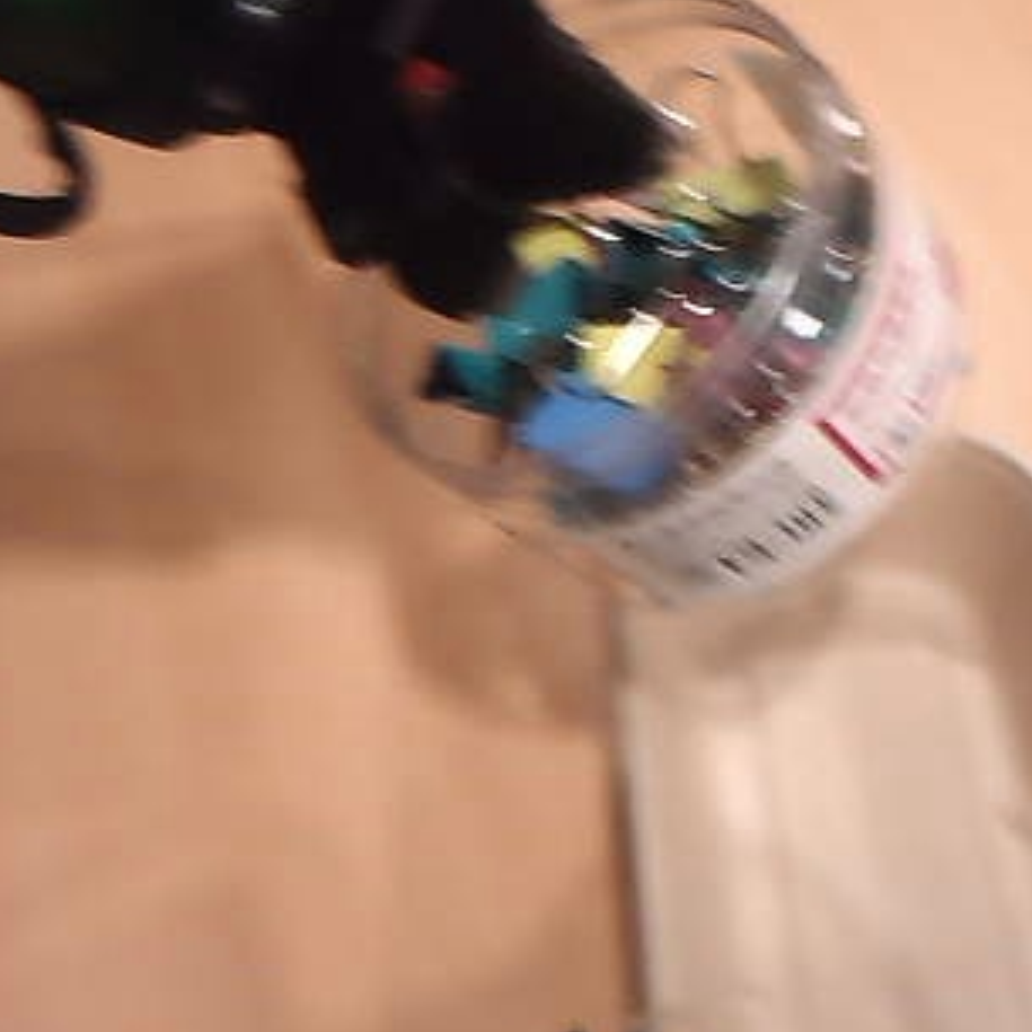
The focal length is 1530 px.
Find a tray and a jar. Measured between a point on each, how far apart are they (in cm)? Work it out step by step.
Tray: at (918, 884), depth ≈ 37.1 cm
Jar: at (698, 360), depth ≈ 26.6 cm
Difference across the image ≈ 12.9 cm
Depth difference = 37.1 − 26.6 = 10.5 cm
Straight-line distance = √(difference across the image² + depth difference²) = √(12.9² + 10.5²) = 16.6 cm
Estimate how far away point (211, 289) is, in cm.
49.1
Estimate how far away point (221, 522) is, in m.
0.44
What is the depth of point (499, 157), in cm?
25.4
